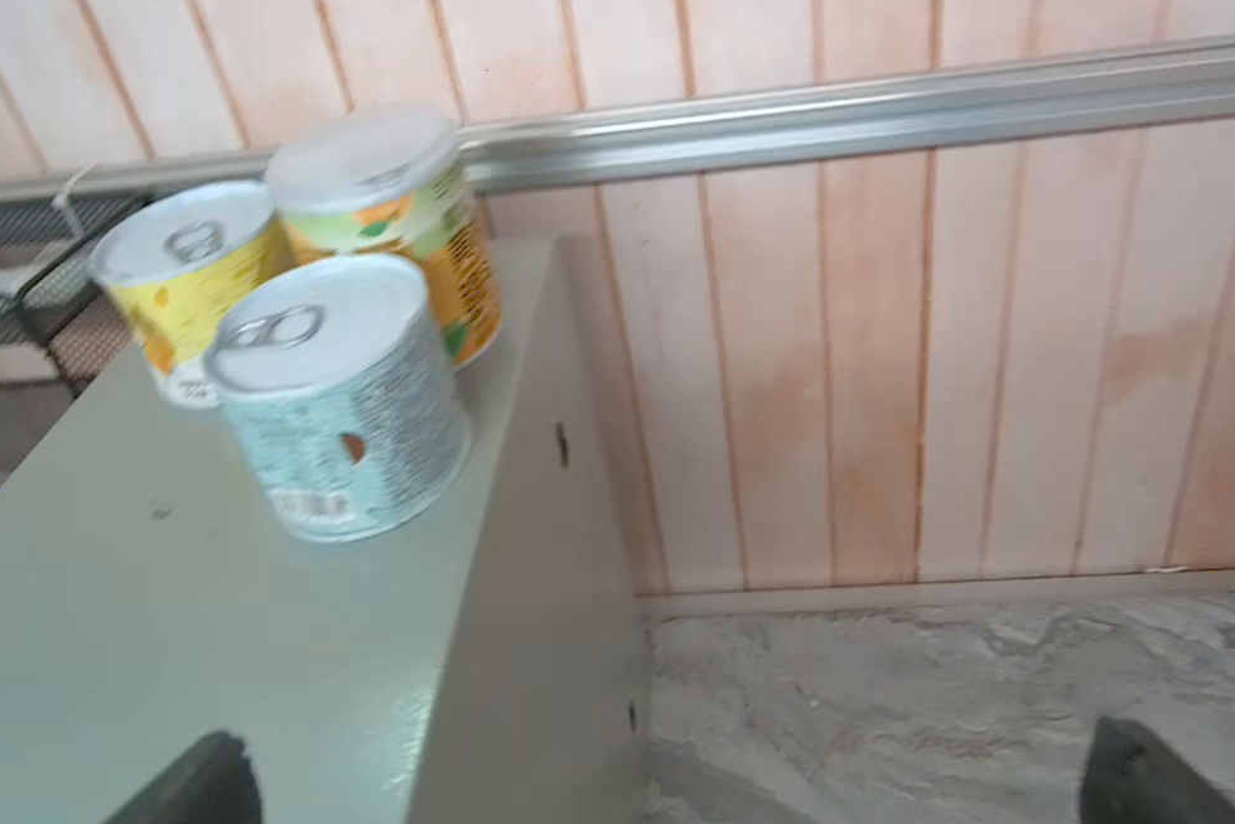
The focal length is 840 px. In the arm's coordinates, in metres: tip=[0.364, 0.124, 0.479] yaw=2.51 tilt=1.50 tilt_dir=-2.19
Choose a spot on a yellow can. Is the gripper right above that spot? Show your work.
Yellow can: pixel (187, 255)
Going straight down, the gripper lands: below the image
Error right in the image ~ -0.191 m
Error up in the image ~ 0.248 m
Image right, in the arm's axes = (cos(yaw), sin(yaw)) = (cos(2.51), sin(2.51)) = (-0.807, 0.590)
Image up, in the arm's axes = (-sin(yaw), cos(yaw)) = (-0.590, -0.807)
Move = error right * image right + error up * image up = -0.191 * (-0.807, 0.590) + 0.248 * (-0.590, -0.807) = (0.008, -0.313) m
Target = tip + move = (0.364, 0.124) + (0.008, -0.313) = (0.372, -0.189) m
Distance to move = sqrt(0.008**2 + (-0.313)**2) = 0.313 m
Lined up (within 0.02 m)? 0.313 >= 0.02, so no
